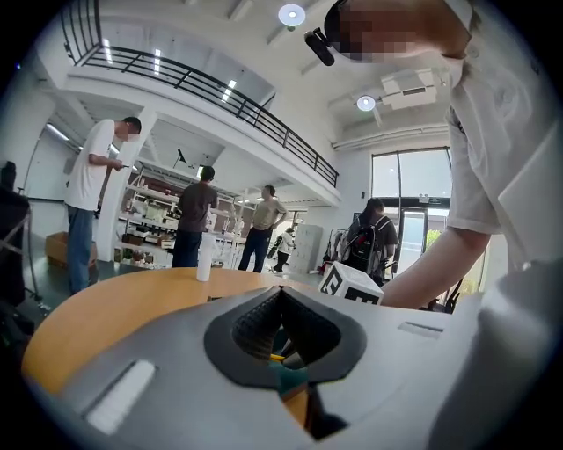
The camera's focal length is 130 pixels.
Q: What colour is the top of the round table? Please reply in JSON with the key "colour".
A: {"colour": "light orange-brown"}
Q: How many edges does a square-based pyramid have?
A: A square-based pyramid has eight edges.
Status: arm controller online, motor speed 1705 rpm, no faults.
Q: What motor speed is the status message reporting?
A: 1705 rpm
Q: Say the depth of the table located at (167,299). I need it in centimeters. A rough figure will do. Reply in plain English.
A: Along the camera's viewing axis, the table located at (167,299) is 28 cm out.
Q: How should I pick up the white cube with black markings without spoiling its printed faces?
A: Gently by its edges, with clean fingers
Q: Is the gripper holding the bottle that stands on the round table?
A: No, it isn't touching it
Q: Could you tell me how far apart the surface at (230,258) and the surface at (181,279) really are? I need it in centimeters. A rough figure will do. Reply in plain English.
A: The 3D distance between the surface at (230,258) and the surface at (181,279) comes to 219 cm.
Q: please estimate depth for the surface at (181,279)
I need it in centimeters. A rough figure will do. Reply in plain English.
A: The surface at (181,279) appears at a camera distance of 42 cm.
